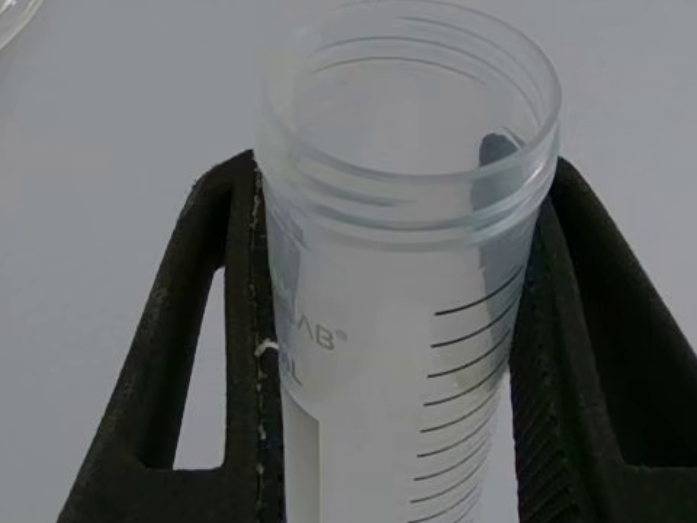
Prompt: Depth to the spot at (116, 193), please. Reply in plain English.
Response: Looking through the camera, the spot at (116, 193) is about 35.2 cm away.

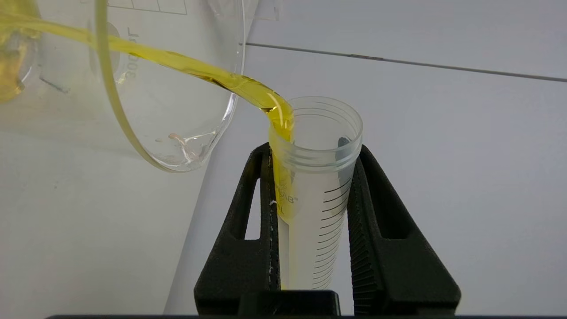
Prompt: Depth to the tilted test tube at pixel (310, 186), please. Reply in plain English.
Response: Looking through the camera, the tilted test tube at pixel (310, 186) is about 14.4 cm away.

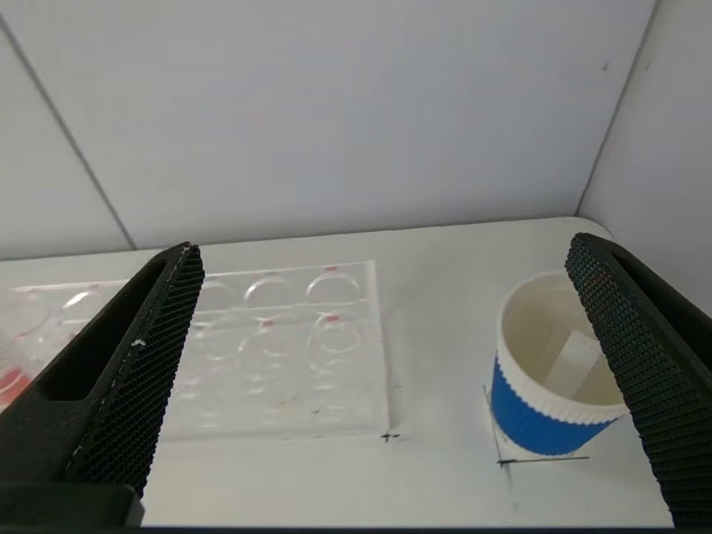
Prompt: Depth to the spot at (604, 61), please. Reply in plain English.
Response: Looking through the camera, the spot at (604, 61) is about 32.7 cm away.

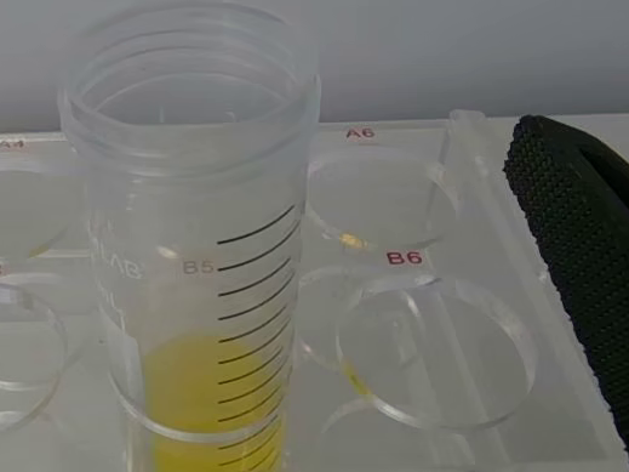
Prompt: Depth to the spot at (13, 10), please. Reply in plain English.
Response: Looking through the camera, the spot at (13, 10) is about 25.4 cm away.

